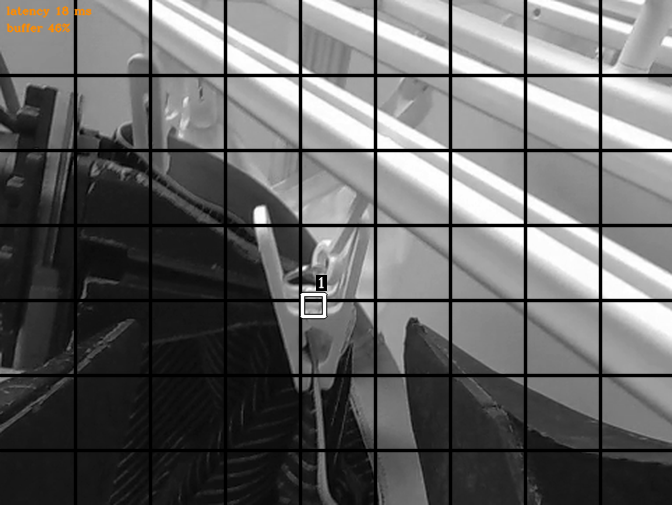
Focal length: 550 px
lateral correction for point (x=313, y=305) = right
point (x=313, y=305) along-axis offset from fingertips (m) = 0.013
